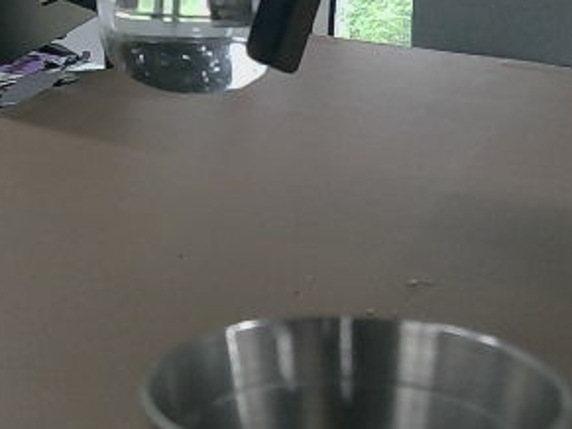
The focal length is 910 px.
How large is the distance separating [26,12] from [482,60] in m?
0.622

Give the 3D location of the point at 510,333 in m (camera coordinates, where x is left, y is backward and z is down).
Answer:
(-0.138, -0.572, 0.073)

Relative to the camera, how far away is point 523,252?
68.6 centimetres

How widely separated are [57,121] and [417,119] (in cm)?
38.4

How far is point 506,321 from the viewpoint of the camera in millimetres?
585

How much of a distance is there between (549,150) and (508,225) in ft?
0.704

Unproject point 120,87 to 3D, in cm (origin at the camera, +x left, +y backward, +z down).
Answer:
(19.4, -106.5, -14.9)

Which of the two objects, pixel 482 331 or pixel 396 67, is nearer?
pixel 482 331

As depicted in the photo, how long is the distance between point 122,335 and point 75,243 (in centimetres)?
13.9

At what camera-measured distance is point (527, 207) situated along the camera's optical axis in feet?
2.530

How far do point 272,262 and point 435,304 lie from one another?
0.120 meters

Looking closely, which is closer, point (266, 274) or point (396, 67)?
point (266, 274)

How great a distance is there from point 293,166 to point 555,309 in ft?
1.004

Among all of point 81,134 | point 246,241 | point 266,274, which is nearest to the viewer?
point 266,274

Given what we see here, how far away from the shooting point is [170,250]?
2.162 ft

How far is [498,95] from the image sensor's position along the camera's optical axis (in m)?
1.114

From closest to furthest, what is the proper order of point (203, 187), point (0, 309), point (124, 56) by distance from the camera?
point (124, 56)
point (0, 309)
point (203, 187)

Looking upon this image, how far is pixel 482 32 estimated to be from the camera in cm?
227.0

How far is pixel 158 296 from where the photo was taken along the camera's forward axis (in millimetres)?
595

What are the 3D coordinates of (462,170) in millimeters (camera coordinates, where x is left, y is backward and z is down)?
(-164, -854, -41)

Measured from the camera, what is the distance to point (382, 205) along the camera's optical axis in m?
0.760

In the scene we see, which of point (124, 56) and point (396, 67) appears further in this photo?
point (396, 67)

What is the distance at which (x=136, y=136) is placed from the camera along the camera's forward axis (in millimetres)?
895
